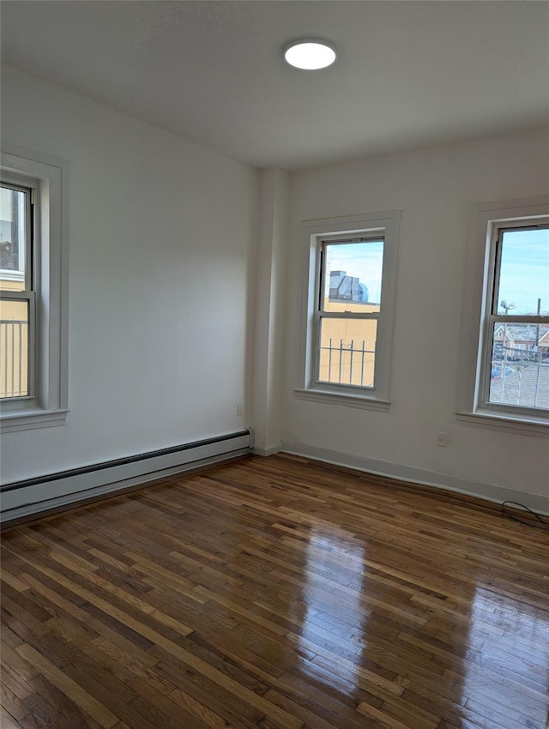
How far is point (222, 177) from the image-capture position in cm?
438

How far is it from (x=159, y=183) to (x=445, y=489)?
11.0 ft

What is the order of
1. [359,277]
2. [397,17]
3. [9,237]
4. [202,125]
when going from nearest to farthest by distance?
[397,17], [9,237], [202,125], [359,277]

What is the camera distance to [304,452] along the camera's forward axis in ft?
16.0

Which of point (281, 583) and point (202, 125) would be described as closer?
point (281, 583)

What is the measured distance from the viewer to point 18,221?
316cm

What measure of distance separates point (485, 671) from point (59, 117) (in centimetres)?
379

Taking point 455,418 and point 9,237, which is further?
point 455,418

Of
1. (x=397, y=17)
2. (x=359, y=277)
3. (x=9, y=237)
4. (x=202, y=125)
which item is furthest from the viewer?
(x=359, y=277)

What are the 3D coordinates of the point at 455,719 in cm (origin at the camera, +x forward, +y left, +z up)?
(169, -62, -122)

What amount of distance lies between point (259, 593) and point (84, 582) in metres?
0.88

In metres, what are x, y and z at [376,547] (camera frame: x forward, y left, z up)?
(2.97, -0.61, -1.10)

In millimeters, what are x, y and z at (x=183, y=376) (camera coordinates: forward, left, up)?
(4188, 777, -106)

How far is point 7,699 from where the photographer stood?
5.58 feet

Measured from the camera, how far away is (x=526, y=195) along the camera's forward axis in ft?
11.8

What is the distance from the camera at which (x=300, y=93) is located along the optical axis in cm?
309

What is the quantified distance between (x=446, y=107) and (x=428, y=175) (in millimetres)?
810

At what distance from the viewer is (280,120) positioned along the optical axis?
353 centimetres

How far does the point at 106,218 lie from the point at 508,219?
2952 mm

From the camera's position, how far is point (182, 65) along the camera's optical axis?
9.25 feet

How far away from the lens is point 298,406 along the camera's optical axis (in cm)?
490

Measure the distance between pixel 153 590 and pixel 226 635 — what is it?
50 cm
